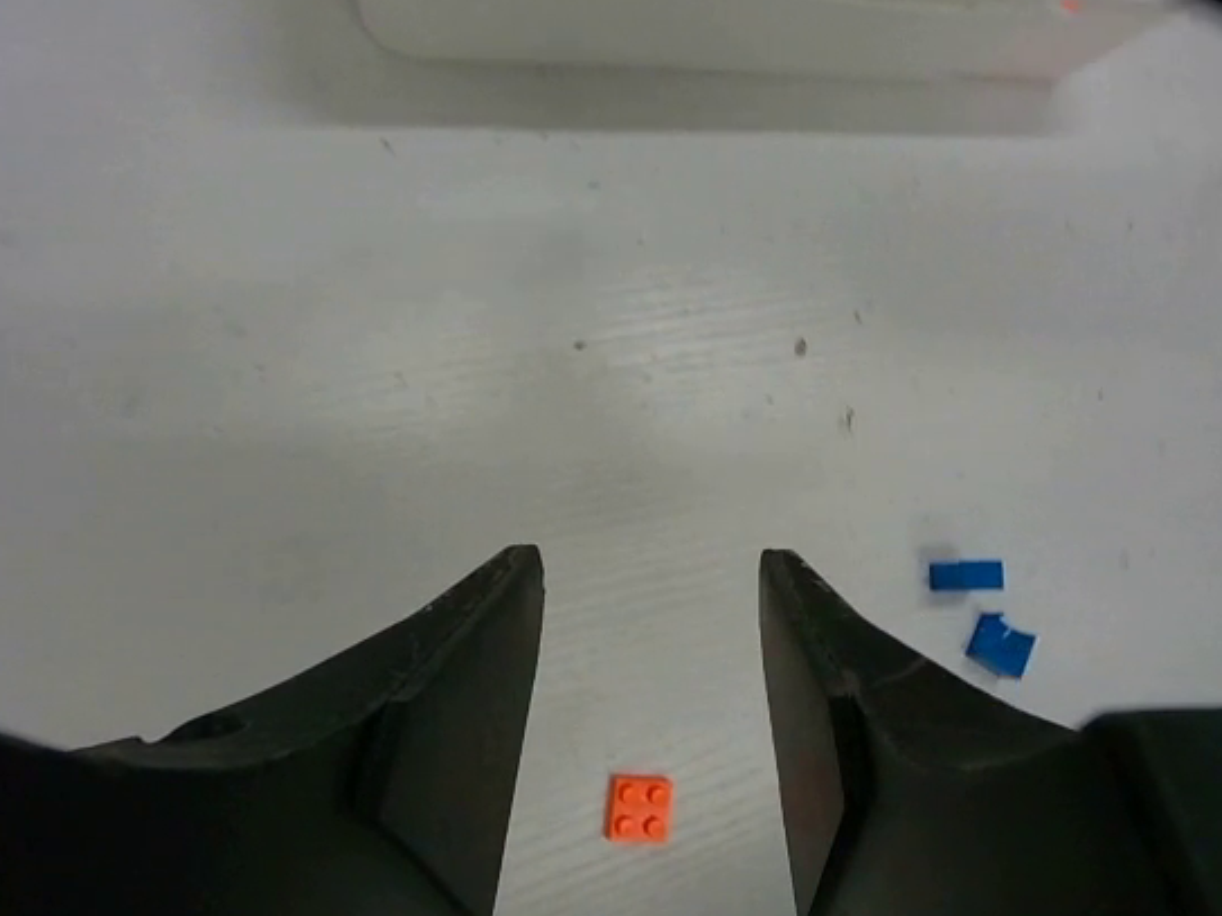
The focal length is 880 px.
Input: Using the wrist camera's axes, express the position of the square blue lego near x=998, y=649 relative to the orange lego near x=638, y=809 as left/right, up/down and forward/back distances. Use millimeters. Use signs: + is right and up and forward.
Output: [+111, +33, +46]
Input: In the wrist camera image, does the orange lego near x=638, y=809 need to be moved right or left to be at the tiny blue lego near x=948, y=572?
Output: right
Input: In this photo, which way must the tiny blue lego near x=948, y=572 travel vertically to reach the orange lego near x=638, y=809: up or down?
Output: down
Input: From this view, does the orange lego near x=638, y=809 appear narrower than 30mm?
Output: Yes
